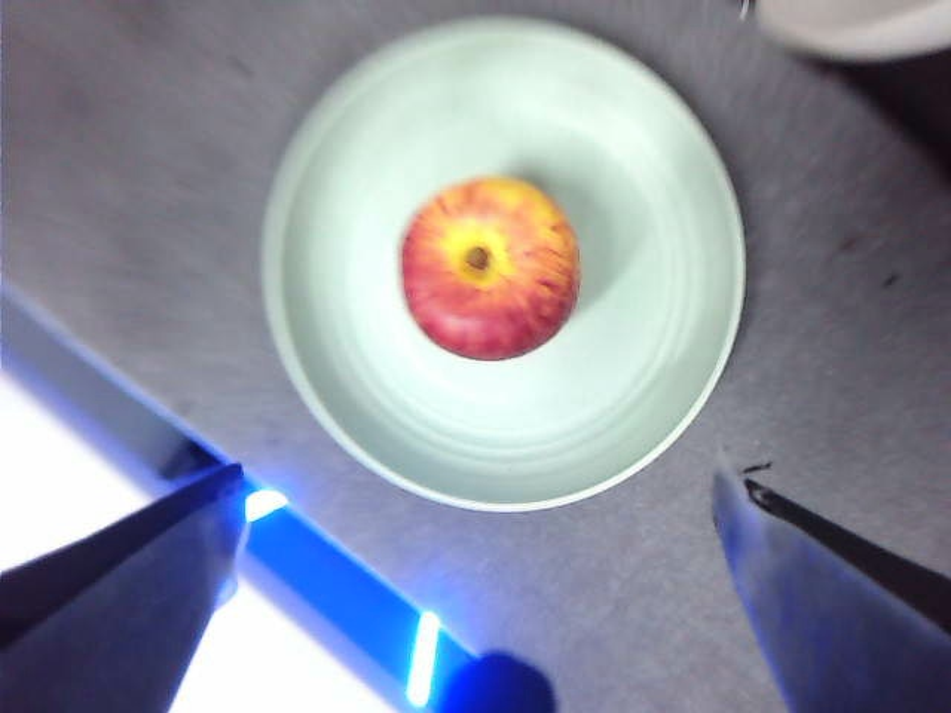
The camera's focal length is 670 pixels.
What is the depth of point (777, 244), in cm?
29.6
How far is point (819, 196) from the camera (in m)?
0.29
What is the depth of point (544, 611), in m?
0.32
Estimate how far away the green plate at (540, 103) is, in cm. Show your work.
Real size: about 20.1 cm
Opposite edges: (263, 264), (743, 264)
Size in the image = 743 - 263 = 480 px
Depth = focal length * real size / size in the image = 670 * 20.1 / 480 = 28.1 cm
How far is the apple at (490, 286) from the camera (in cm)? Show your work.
Real size: about 6.5 cm
Opposite edges: (490, 177), (490, 358)
Size in the image = 358 - 177 = 181 px
Depth = focal length * real size / size in the image = 670 * 6.5 / 181 = 24.1 cm
